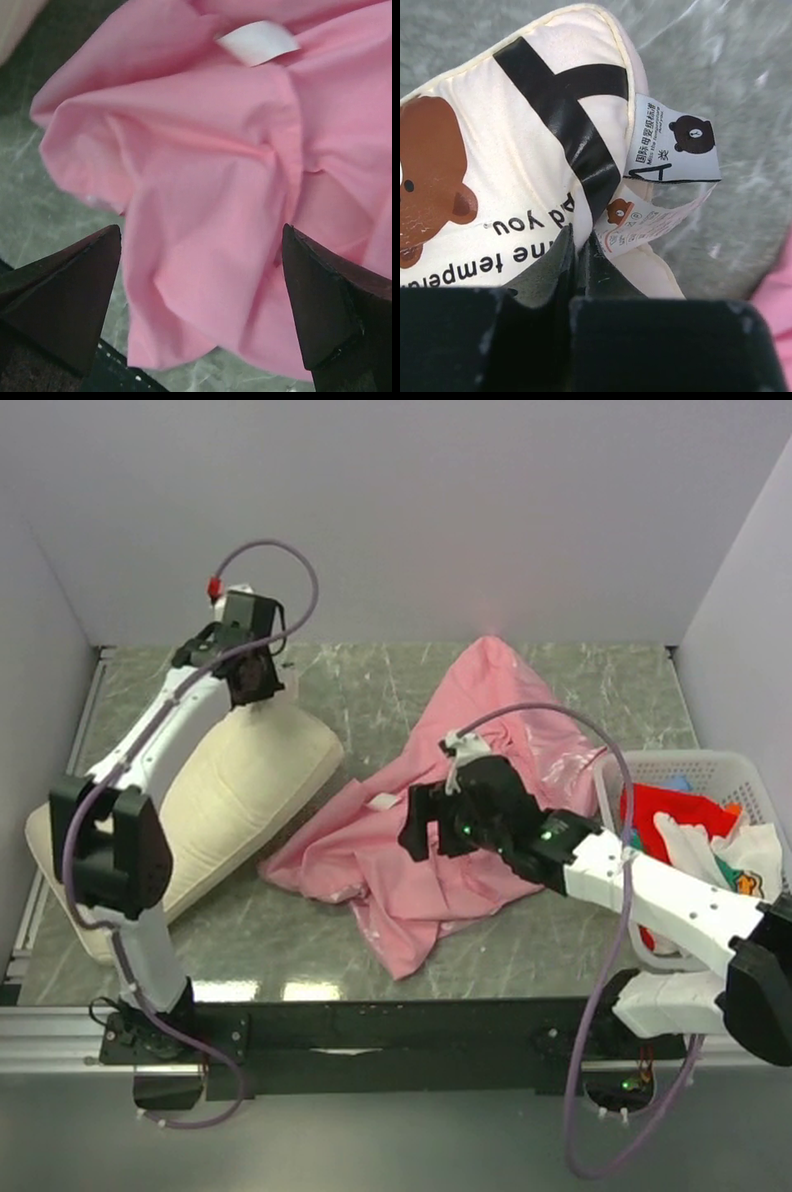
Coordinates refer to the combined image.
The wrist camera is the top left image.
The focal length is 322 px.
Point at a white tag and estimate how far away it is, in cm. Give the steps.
Pixel: (257, 41)
Endpoints: (231, 53), (287, 30)
Size in the image = sqrt((287 - 231)^2 + (53 - 30)^2) = 61 px
Physical size ≈ 4.3 cm
Depth = focal length * physical size / size in the image = 322 * 4.3 / 61 = 22.7 cm
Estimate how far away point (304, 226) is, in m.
0.25
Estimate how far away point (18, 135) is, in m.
0.37
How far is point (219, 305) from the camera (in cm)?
23.6
